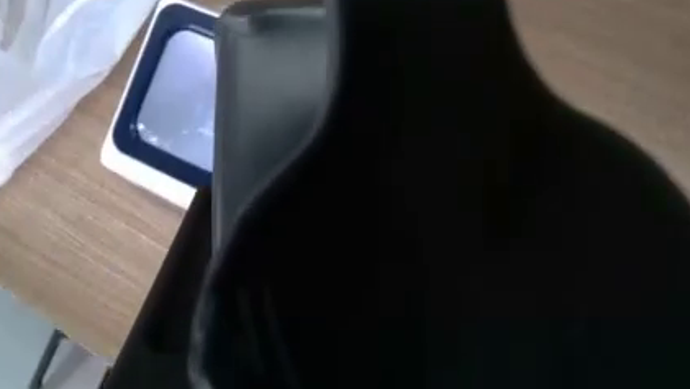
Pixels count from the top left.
Seen from the camera, pixel x=649, y=27 lies at a depth of 0.344 m.
Looking through the camera, pixel x=620, y=61 is about 0.340 m away.
Pixel x=148, y=146 is at a depth of 0.289 m.
The distance from the camera to pixel x=122, y=288 comes out to 0.328 m.
The distance of pixel x=649, y=27 from pixel x=102, y=7 is about 0.336 m.
